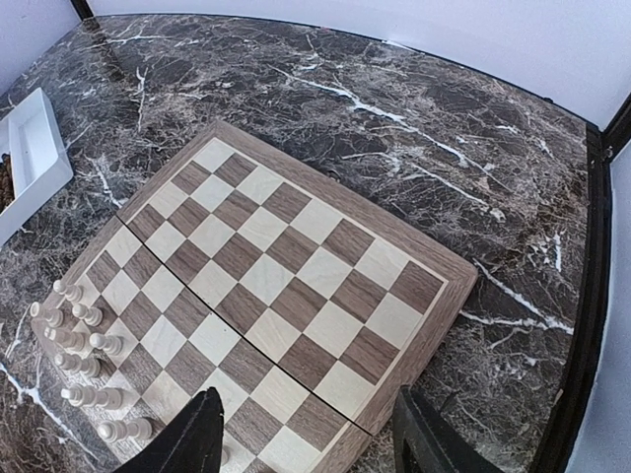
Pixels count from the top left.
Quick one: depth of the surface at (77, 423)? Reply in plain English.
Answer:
The estimated depth of the surface at (77, 423) from the camera is 22.3 centimetres.
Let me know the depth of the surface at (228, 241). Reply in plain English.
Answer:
From where the picture was taken, the surface at (228, 241) is about 26.3 centimetres away.
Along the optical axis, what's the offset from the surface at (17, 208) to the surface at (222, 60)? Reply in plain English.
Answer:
The surface at (222, 60) sits deeper in the scene than the surface at (17, 208), by 10.9 centimetres.
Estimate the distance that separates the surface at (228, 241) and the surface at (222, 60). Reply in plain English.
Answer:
The distance of the surface at (228, 241) from the surface at (222, 60) is about 30.5 centimetres.
